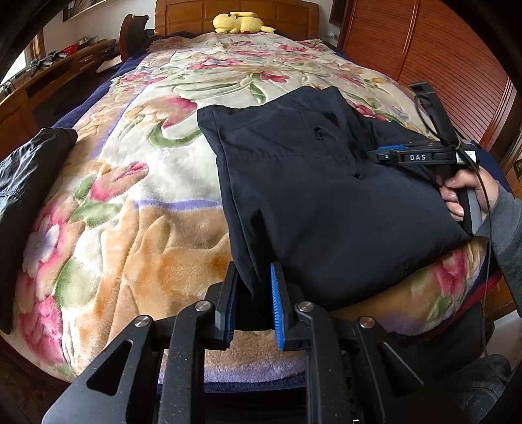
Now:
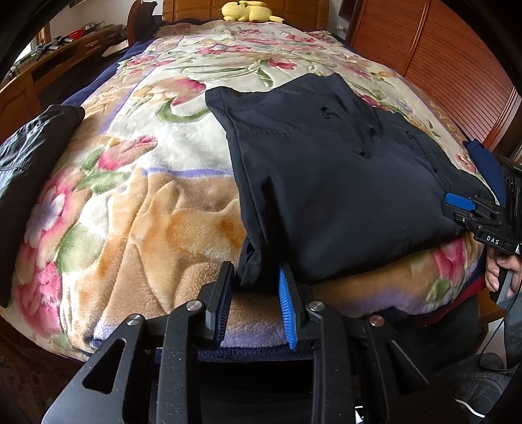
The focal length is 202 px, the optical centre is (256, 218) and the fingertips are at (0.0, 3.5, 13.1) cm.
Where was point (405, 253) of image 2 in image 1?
[406, 275]
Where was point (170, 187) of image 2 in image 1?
[161, 223]
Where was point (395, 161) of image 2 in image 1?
[392, 179]
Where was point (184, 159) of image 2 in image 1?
[175, 189]
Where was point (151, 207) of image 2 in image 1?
[143, 246]
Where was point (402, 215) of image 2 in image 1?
[402, 239]
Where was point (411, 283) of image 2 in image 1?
[411, 307]
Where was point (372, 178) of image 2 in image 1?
[371, 201]
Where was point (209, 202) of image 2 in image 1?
[202, 237]
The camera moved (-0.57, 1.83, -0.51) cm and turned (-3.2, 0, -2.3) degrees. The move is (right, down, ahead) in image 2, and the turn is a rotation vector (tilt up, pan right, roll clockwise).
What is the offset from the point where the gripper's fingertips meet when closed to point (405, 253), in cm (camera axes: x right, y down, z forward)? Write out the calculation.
Same point in image 1: (406, 275)
Lens distortion: too large to triangulate
Depth ≈ 14.0 cm
Right of the camera ≈ 13.2 cm
Down from the camera ≈ 3.0 cm
Offset = (right, down, depth) - fingertips = (13.2, 3.0, 14.0) - (0.0, 3.5, 13.1) = (13.2, -0.5, 0.9) cm
Would the fingertips close on that exact spot? no
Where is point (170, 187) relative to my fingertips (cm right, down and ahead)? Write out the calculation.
Same point in image 1: (161, 223)
Lens distortion: too large to triangulate
Depth ≈ 15.8 cm
Right of the camera ≈ -7.2 cm
Down from the camera ≈ -2.6 cm
Offset = (right, down, depth) - fingertips = (-7.2, -2.6, 15.8) - (0.0, 3.5, 13.1) = (-7.2, -6.1, 2.7) cm
Would the fingertips close on that exact spot? no
